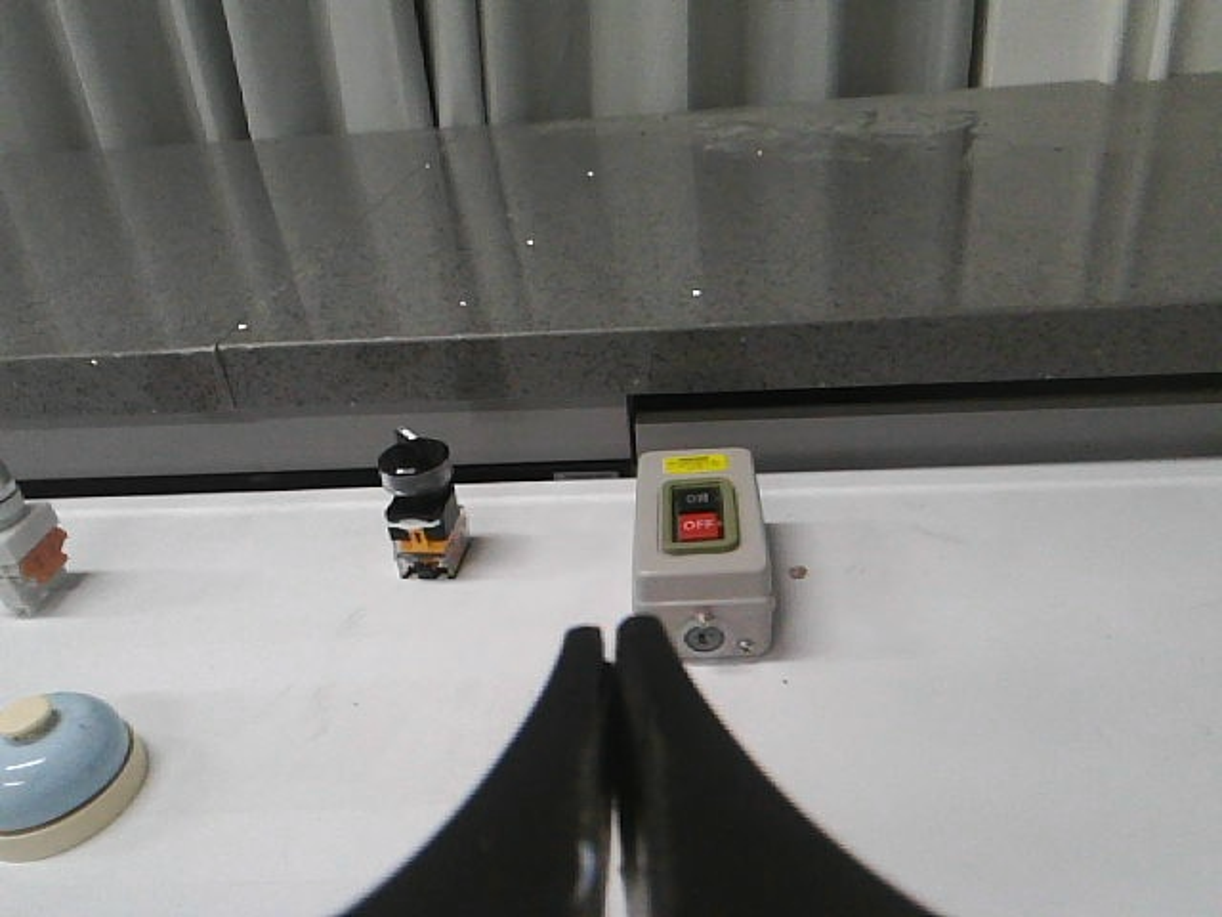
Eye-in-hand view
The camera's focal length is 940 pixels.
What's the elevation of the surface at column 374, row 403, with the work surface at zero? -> 58 mm
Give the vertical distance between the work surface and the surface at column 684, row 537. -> 52 mm
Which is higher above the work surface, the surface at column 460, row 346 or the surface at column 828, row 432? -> the surface at column 460, row 346
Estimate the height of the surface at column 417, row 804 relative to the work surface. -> 0 mm
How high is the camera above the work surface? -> 286 mm
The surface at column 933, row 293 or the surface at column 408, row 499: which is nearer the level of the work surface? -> the surface at column 408, row 499
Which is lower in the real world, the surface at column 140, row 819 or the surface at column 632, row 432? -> the surface at column 140, row 819
